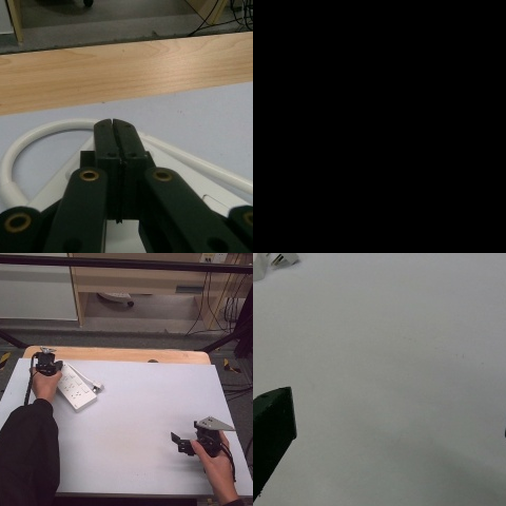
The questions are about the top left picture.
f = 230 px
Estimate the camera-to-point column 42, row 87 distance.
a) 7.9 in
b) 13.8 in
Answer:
a
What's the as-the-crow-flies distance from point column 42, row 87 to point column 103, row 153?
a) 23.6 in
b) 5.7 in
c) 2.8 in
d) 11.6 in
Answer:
b
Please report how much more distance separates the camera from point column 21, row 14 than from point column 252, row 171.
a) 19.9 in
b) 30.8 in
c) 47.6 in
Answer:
c
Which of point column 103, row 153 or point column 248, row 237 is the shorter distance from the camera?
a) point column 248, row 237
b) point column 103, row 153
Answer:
a
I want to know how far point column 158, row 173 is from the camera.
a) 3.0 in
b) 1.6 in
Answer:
a
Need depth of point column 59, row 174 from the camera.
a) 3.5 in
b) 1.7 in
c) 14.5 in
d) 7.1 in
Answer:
a
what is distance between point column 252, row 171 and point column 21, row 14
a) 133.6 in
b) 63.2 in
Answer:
b
